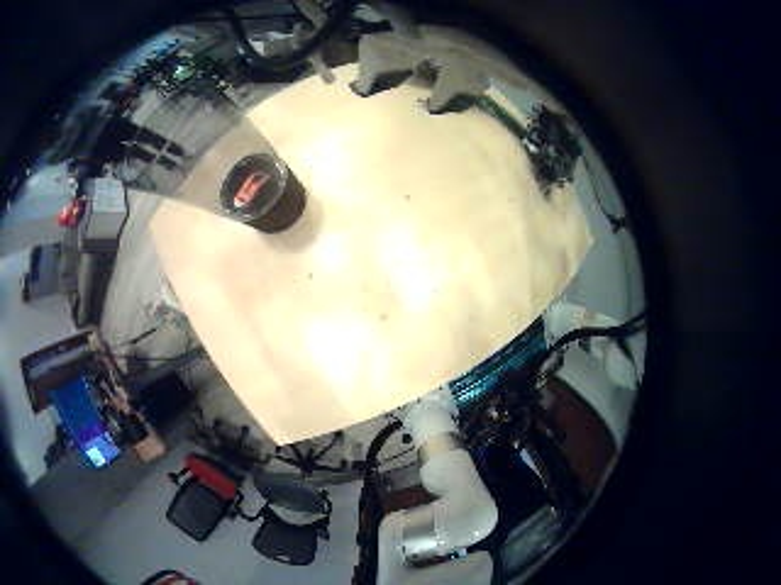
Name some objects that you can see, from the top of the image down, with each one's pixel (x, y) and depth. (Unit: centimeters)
- red object: [252, 184]; 16.6 cm
- black cup: [259, 191]; 18.1 cm

